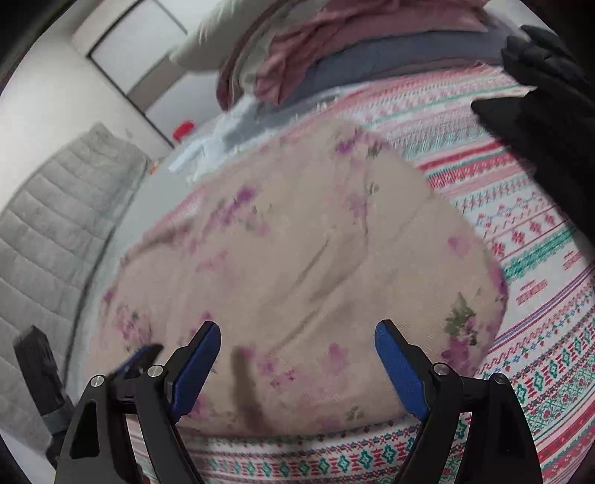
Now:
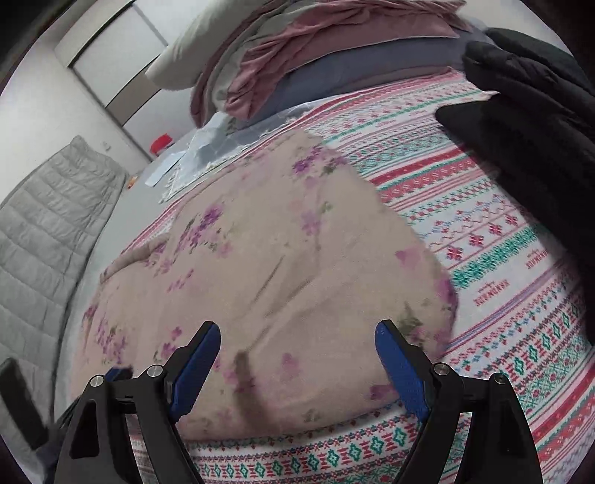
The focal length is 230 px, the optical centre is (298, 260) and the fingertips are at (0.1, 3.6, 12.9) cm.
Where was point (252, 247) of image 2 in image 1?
[293, 228]
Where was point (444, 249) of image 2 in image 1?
[489, 244]
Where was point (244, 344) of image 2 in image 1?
[284, 331]
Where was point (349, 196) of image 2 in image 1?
[397, 179]
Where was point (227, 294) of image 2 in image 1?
[266, 276]
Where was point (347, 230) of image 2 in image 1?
[397, 214]
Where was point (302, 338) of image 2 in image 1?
[350, 327]
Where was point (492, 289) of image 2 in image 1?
[532, 288]
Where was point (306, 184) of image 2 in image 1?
[350, 165]
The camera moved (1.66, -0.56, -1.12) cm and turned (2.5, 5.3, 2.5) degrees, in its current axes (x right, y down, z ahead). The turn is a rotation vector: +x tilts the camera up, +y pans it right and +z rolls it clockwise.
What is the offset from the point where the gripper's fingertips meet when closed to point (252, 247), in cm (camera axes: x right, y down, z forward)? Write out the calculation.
Match in image 1: (293, 228)
Lens distortion: small
Corrected for the turn = (293, 228) rotated by (-2.5, -5.3, -2.5) degrees = (271, 239)
Parallax in x = 271 − 252 = 19 px
Pixels from centre = 271 − 298 = -27 px
Depth = (focal length × move right − pixels from centre × move ahead) ÷ parallax = (230 × 1.66 − (-27) × (-1.12)) ÷ 19 = (381.8 − 30.24) ÷ 19 = 351.56 ÷ 19 = 18.5 cm
Right of the camera = (x − centre x) × depth ÷ focal length = (252 − 298) × 18.5 ÷ 230 = -3.7 cm
Down from the camera = (y − centre y) × depth ÷ focal length = (247 − 260) × 18.5 ÷ 230 = -1.0 cm
From the fingertips = (right, down, depth) − fingertips = (-3.7, -1.0, 18.5) − (0.1, 3.6, 12.9) = (-3.8, -4.6, 5.6) cm
Would the fingertips close on that exact spot? no
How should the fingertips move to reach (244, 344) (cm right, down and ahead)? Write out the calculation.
Match in image 1: (284, 331)
Lens distortion: too large to triangulate
Depth by eye ≈ 13.8 cm
Right of the camera ≈ -3.5 cm
Down from the camera ≈ 5.4 cm
From the fingertips = (right, down, depth) − fingertips = (-3.5, 5.4, 13.8) − (0.1, 3.6, 12.9) = (-3.6, 1.8, 0.9) cm
Would the fingertips close on that exact spot? no
